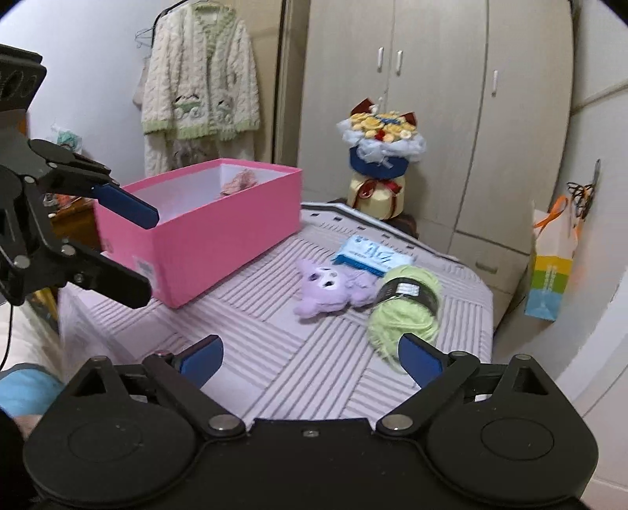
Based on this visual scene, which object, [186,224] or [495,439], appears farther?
[186,224]

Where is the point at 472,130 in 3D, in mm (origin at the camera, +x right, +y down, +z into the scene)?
(575, -499, 828)

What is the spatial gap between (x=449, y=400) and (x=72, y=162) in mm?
256

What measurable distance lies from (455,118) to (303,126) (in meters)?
0.611

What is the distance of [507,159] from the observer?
2.657ft

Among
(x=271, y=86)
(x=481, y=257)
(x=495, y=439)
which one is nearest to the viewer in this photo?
(x=495, y=439)

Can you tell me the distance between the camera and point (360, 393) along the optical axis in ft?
0.850

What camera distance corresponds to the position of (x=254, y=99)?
3.776 ft

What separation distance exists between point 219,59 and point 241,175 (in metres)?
0.932

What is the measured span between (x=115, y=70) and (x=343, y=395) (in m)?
1.806

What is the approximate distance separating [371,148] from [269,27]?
36.81 inches

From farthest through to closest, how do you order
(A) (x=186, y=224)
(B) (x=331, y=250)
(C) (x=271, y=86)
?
(C) (x=271, y=86) > (B) (x=331, y=250) > (A) (x=186, y=224)

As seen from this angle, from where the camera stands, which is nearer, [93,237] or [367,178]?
[367,178]

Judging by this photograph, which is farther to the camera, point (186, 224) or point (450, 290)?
point (450, 290)

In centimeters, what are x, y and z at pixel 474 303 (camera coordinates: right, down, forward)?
(25.3, 4.9, 39.9)

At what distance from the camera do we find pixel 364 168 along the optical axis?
2.791 ft

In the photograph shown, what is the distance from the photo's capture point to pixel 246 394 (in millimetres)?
246

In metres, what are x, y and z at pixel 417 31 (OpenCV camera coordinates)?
(0.387, -0.865, 0.729)

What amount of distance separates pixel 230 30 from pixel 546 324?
1620 mm

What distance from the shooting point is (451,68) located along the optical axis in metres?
0.750

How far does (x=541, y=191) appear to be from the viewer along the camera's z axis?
78.7 centimetres

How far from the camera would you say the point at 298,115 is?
1.319 meters

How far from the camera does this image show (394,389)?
26.4 centimetres
